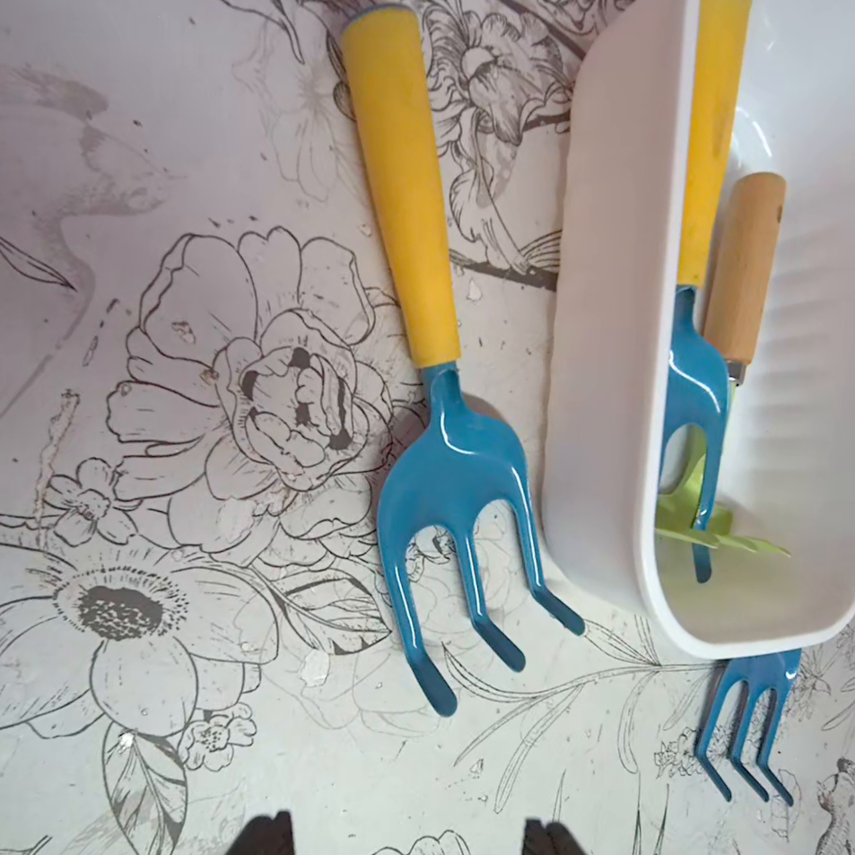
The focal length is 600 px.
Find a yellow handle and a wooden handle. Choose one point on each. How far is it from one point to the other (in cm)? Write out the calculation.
Yellow handle: at (382, 38), depth ~ 18.4 cm
Wooden handle: at (741, 273), depth ~ 27.9 cm
Gap in the image plane ~ 16.5 cm
Depth gap = 27.9 - 18.4 = 9.5 cm
Straight-line distance = sqrt(gap in the image plane**2 + depth gap**2) = sqrt(16.5**2 + 9.5**2) = 19.0 cm
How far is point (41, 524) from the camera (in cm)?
17.0
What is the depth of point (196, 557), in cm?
19.1
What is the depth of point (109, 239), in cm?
17.2
